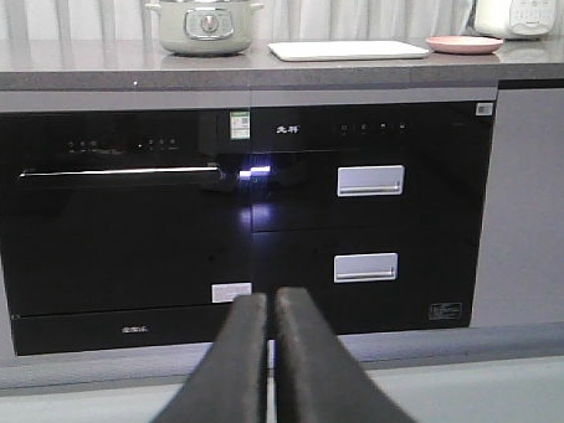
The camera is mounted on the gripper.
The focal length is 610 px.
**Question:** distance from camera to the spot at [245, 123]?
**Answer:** 1.40 metres

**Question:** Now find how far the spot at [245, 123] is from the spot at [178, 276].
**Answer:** 0.42 metres

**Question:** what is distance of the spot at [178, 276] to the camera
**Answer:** 1.52 metres

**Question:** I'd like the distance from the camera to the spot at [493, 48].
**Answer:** 1.57 metres

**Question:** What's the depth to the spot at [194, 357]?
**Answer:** 1.61 metres

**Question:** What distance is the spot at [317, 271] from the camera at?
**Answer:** 1.57 metres

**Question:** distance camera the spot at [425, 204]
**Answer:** 1.54 metres

